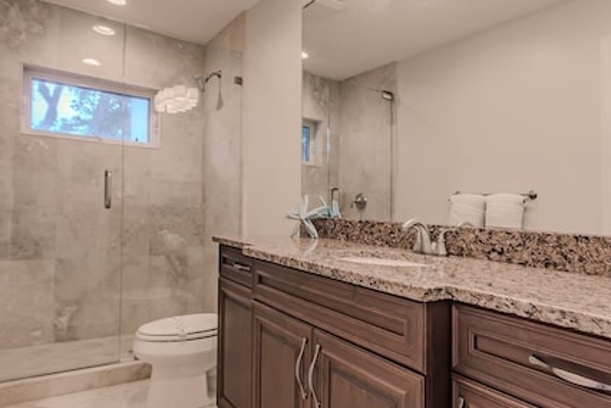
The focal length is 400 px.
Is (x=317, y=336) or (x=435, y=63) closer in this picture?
(x=317, y=336)

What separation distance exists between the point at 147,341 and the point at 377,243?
51.6 inches

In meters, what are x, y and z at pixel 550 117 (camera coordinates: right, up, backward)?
(0.74, 0.26, -1.15)

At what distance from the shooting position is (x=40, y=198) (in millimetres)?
3009

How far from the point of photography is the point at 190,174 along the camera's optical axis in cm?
347

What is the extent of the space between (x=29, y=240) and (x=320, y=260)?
2.61 metres

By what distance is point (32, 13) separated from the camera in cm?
298

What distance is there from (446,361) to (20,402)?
8.42ft

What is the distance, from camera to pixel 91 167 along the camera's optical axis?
10.3 feet

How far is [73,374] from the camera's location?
255 cm

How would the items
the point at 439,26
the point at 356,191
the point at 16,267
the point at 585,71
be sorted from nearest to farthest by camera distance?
the point at 585,71
the point at 439,26
the point at 356,191
the point at 16,267

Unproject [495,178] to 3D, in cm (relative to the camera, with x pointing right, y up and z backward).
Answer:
(64, 8, -130)

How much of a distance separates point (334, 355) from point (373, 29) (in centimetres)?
145

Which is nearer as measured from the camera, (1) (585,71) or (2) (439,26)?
(1) (585,71)

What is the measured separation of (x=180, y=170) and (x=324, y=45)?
1.82m

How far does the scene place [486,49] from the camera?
134 cm

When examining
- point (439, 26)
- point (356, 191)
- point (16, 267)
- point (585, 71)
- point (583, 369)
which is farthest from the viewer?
point (16, 267)

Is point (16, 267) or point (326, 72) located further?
point (16, 267)

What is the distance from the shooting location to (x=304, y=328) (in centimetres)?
119

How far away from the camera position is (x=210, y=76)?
3366 mm

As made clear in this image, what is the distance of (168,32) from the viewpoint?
11.0 feet

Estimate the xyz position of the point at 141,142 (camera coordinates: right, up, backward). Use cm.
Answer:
(-126, 47, -330)

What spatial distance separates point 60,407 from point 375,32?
256cm
